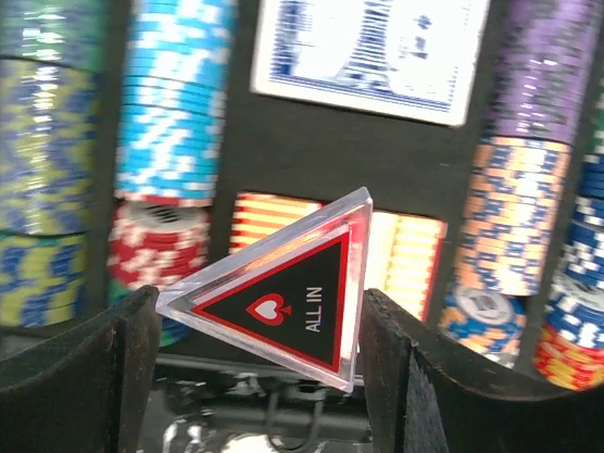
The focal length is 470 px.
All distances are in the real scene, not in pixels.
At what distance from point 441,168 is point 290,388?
0.136 m

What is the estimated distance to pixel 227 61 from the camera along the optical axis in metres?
0.195

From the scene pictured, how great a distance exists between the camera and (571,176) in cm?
22.1

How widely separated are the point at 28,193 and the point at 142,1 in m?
0.087

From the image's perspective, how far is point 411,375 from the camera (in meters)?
0.089

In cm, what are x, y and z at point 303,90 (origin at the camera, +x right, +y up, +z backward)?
(0.0, 5.6, -19.6)

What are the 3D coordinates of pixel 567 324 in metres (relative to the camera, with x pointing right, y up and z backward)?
(0.126, -0.047, -0.226)

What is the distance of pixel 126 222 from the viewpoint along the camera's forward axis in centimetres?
19.3

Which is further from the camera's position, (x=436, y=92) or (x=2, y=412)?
(x=436, y=92)

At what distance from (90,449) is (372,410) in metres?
0.071

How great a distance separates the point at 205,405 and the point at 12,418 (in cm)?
19.9

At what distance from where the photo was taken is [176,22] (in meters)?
0.178

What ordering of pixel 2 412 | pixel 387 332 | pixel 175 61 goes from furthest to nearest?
pixel 175 61 > pixel 387 332 > pixel 2 412

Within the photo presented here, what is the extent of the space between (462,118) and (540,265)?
0.074 m

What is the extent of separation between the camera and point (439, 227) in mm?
210

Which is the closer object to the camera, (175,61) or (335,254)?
(335,254)

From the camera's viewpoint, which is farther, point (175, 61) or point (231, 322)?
point (175, 61)

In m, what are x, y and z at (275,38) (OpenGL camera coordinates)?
(-0.011, 0.076, -0.193)

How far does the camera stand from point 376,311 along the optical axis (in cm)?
12.1

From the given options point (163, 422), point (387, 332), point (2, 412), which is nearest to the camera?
point (2, 412)

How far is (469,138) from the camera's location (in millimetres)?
213

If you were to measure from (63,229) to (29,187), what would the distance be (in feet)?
0.069

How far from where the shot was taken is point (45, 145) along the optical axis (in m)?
0.181
